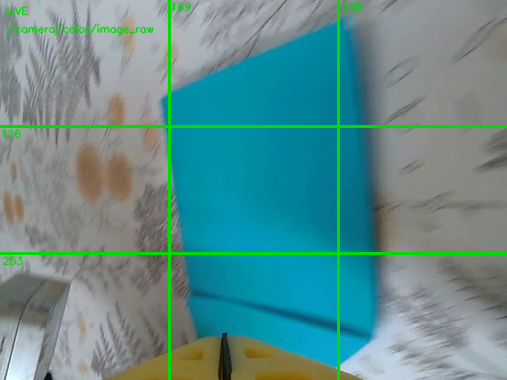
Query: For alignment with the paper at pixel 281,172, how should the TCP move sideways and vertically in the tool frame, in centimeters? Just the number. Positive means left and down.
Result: [-2.1, -3.2]
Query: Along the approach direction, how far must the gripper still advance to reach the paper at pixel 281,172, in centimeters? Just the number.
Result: 5.4
